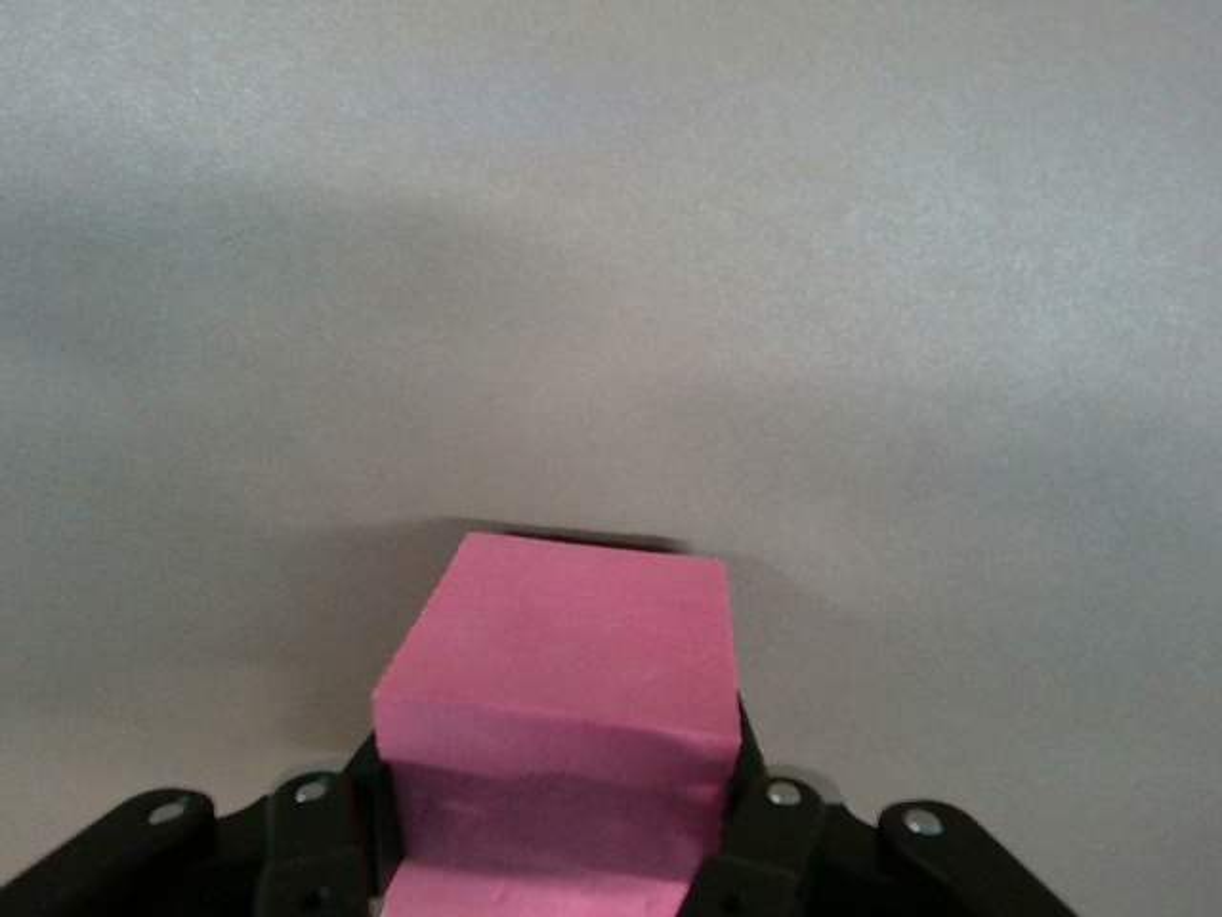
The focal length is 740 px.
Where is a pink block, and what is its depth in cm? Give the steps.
Location: (558, 696)
Opposite edges: (375, 725), (737, 725)
Size in the image = 737 - 375 = 362 px
True size ≈ 5.9 cm
Depth = focal length · true size / size in the image = 740 · 5.9 / 362 = 12.1 cm
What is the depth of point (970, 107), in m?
0.156
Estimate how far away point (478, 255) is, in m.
0.162
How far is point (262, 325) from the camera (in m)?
0.166
